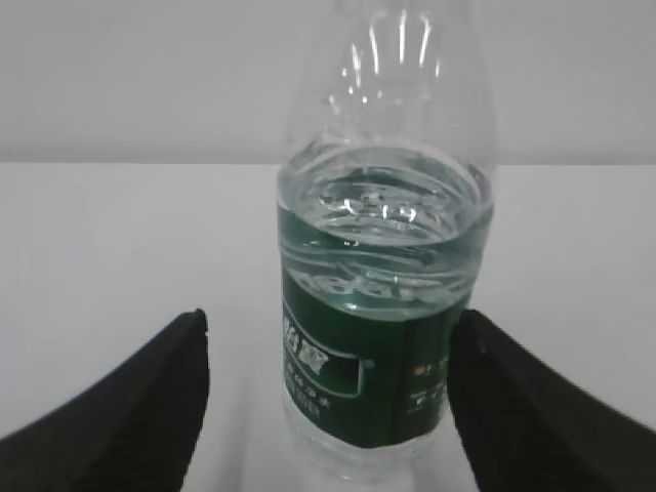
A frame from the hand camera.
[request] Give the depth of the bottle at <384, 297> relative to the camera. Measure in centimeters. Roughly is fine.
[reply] 13 centimeters
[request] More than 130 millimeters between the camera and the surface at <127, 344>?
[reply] yes
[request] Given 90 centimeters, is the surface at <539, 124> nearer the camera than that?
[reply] yes
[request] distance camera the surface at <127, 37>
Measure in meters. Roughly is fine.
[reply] 0.33 meters
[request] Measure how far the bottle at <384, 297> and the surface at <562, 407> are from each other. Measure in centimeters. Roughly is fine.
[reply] 5 centimeters
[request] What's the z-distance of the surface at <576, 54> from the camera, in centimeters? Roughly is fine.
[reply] 35 centimeters
